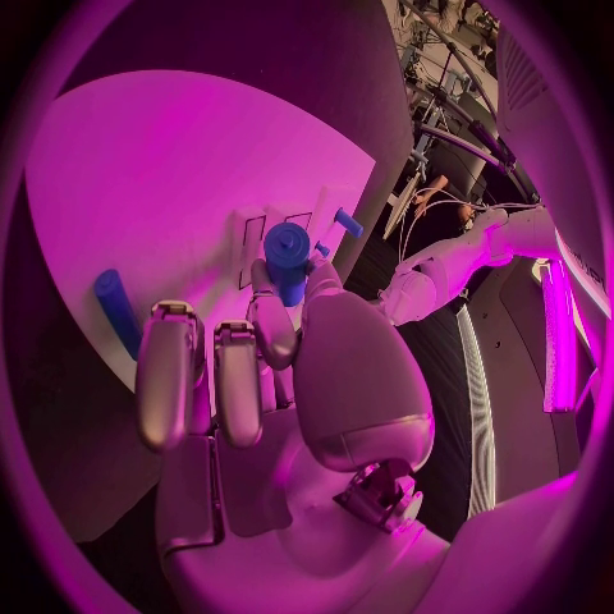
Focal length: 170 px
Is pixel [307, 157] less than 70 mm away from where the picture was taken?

Nope

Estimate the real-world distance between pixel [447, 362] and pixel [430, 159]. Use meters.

Straight line: 1.735 m.

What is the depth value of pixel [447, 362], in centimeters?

Estimated at 156.1 cm.

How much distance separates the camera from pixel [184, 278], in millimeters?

Maybe 103 mm.

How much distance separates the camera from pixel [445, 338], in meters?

The camera is 1.827 m from pixel [445, 338].

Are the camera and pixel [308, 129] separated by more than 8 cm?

Yep

